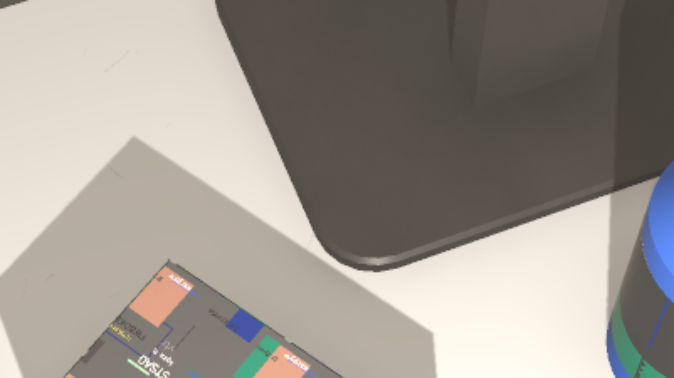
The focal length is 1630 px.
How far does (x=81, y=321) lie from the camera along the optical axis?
644mm

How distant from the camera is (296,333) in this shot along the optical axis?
64.1cm

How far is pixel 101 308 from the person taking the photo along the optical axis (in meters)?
0.647

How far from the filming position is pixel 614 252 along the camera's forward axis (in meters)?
0.659

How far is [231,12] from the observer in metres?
0.708

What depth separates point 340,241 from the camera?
0.651 metres

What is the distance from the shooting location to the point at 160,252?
65.9 centimetres
